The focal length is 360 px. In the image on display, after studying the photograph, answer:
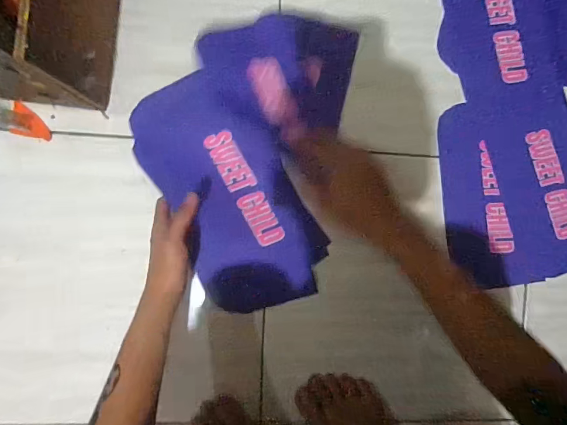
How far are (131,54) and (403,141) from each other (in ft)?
1.321

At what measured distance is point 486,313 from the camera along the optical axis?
1.510ft

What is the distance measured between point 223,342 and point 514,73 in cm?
57.9

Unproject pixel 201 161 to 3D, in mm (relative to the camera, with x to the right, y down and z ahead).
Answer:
(-112, -70, 492)

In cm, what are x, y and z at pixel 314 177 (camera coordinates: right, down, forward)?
(4.4, -5.1, 51.7)

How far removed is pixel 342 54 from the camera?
1.657 feet

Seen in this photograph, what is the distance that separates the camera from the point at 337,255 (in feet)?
1.828

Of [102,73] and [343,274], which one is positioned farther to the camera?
[343,274]

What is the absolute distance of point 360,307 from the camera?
54.1 cm

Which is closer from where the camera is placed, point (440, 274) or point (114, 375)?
point (114, 375)

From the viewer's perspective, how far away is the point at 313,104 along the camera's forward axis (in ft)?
1.636

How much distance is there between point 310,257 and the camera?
0.524 metres

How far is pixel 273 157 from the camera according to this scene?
1.631ft

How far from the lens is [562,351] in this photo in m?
0.625

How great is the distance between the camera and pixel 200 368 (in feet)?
1.687

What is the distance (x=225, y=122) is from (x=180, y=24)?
0.511 feet

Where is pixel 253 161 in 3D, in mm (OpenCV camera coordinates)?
(-42, -71, 501)

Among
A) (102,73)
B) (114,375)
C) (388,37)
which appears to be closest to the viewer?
(114,375)

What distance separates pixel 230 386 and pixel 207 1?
54.6 cm

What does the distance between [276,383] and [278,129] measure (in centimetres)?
36.3

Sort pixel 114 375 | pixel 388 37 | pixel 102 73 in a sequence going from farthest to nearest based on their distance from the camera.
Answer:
pixel 388 37 > pixel 102 73 > pixel 114 375

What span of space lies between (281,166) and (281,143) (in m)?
0.032
